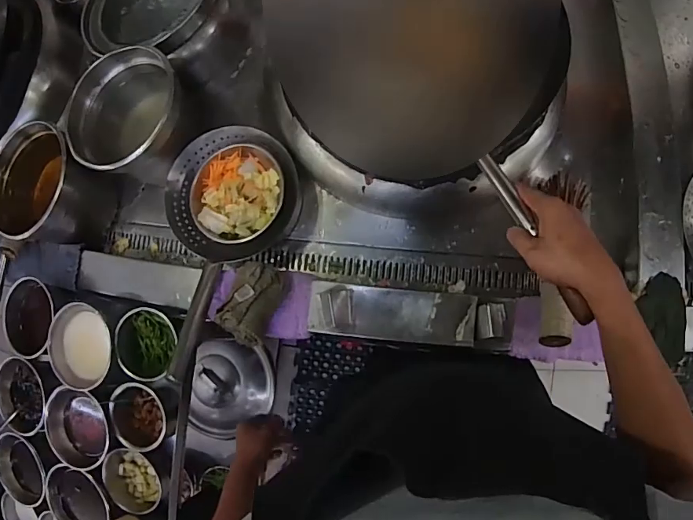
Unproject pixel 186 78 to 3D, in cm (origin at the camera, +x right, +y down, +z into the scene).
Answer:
(-32.5, -35.7, 87.8)

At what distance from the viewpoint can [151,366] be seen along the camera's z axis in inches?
30.31

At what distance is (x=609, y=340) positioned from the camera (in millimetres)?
414

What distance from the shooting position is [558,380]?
135.4 centimetres

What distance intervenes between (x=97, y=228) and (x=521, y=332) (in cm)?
81.4

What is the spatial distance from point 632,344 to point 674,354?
1.166ft

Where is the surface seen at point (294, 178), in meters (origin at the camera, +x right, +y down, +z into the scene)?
(-0.088, -0.135, 0.790)

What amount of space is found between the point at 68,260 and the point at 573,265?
86.1cm

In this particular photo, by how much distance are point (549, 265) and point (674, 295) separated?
1.287 feet

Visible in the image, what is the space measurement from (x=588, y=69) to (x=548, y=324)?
0.520m

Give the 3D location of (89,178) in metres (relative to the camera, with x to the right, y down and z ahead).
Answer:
(-0.512, -0.151, 0.848)

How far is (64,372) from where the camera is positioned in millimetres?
767

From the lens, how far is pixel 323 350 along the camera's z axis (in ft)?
5.027

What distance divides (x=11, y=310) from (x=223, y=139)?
56.5 cm

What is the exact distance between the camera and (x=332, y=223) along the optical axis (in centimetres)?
84.2

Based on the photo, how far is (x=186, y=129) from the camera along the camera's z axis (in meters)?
0.784

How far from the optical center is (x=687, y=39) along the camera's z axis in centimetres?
74.9

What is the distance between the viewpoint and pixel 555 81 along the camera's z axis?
1.897 feet

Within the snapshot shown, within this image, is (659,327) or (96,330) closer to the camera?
(659,327)
